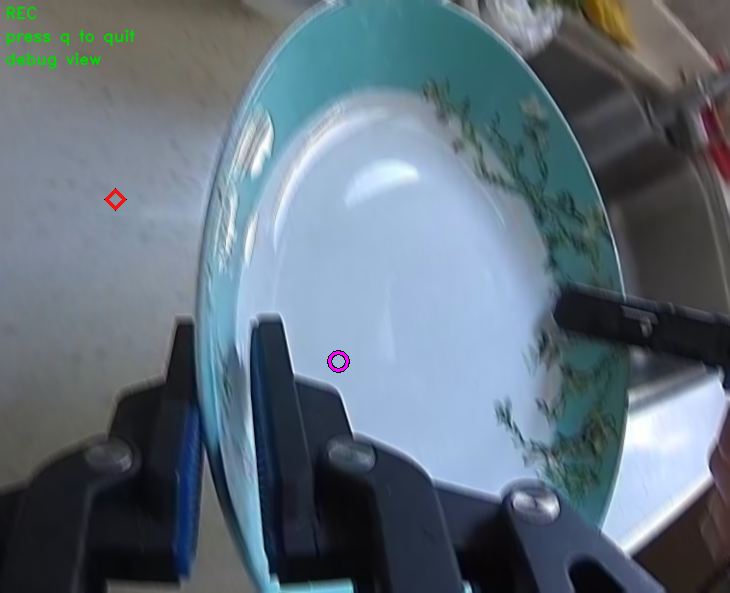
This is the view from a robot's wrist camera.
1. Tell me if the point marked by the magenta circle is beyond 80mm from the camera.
yes
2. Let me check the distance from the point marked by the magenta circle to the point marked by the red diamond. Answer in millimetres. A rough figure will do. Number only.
110
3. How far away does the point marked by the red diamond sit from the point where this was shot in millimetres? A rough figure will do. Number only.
209
